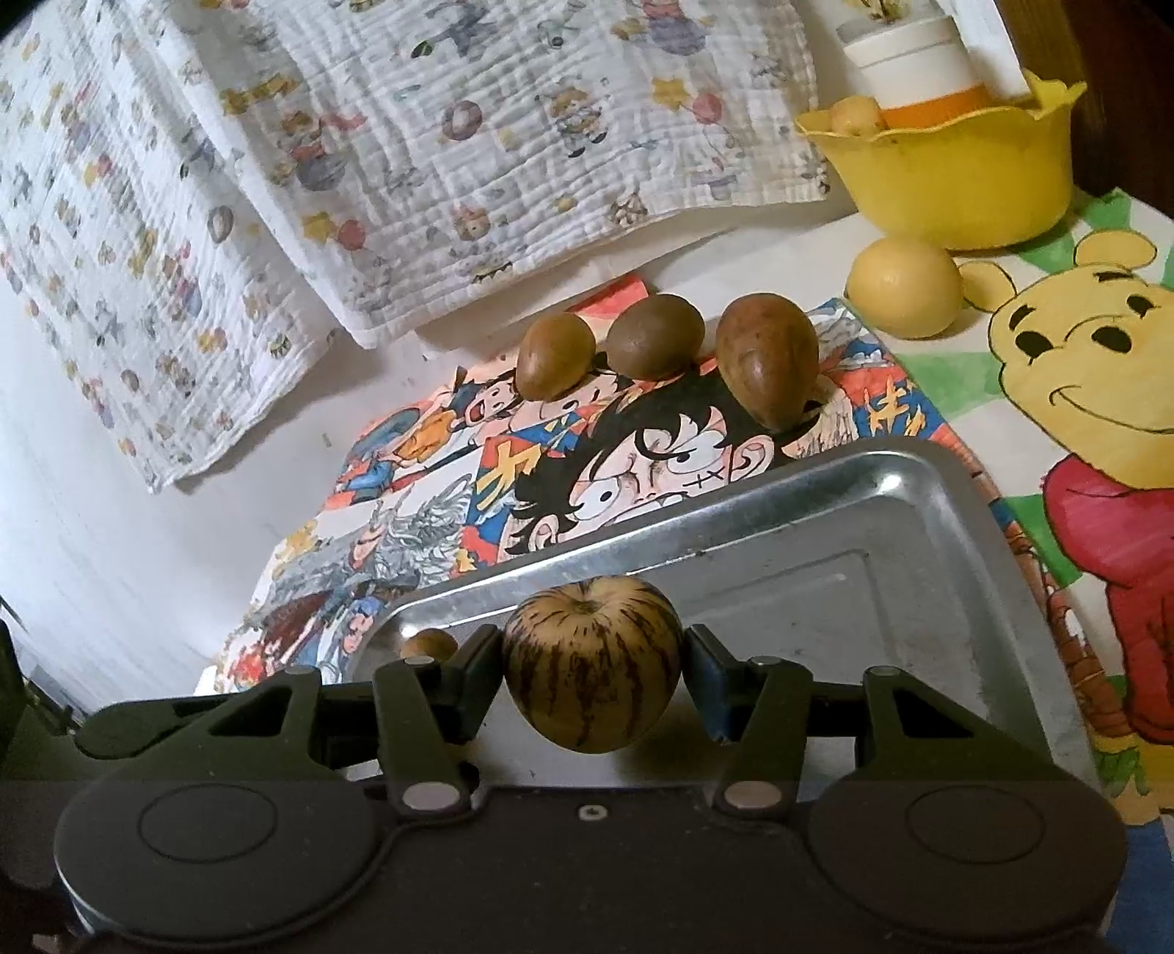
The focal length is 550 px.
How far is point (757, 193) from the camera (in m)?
0.366
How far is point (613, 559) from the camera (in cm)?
23.5
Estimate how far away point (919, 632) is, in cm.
14.2
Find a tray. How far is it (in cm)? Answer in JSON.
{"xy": [845, 561], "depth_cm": 17.7}
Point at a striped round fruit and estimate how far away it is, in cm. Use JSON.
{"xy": [593, 650], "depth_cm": 11.4}
